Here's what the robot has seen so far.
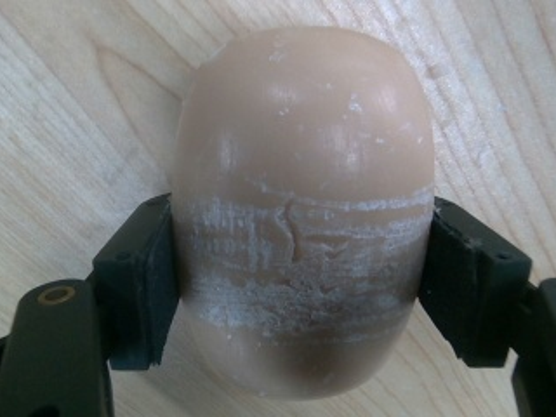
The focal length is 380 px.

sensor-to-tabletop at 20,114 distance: 9.3 centimetres.
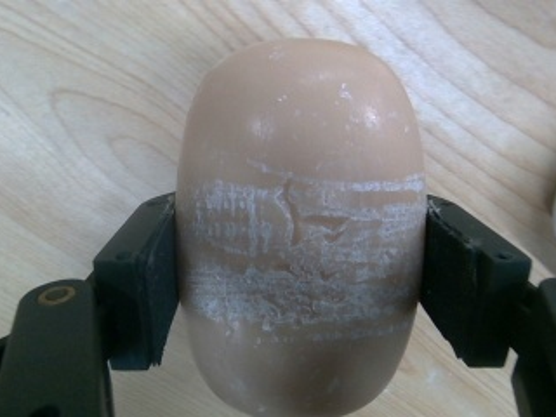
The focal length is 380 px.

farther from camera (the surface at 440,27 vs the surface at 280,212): The surface at 440,27.
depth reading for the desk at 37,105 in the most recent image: 11.8 centimetres.
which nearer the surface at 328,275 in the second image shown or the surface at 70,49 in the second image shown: The surface at 328,275 in the second image shown.
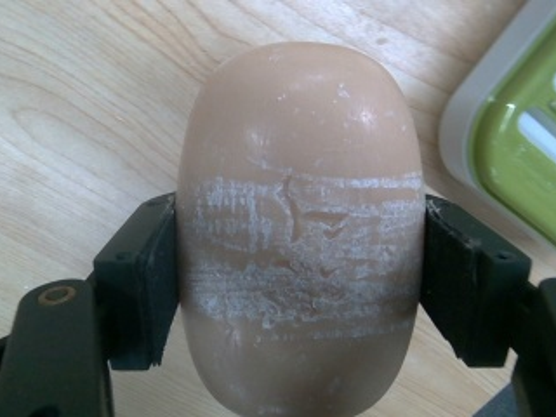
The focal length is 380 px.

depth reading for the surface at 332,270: 7.0 centimetres.
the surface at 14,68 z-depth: 12.6 centimetres.
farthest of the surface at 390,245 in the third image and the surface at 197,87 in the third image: The surface at 197,87 in the third image.
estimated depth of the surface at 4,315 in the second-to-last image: 14.5 centimetres.
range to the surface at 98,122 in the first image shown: 9.4 centimetres.
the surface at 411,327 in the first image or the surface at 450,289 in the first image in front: The surface at 450,289 in the first image.
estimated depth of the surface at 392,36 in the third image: 13.1 centimetres.
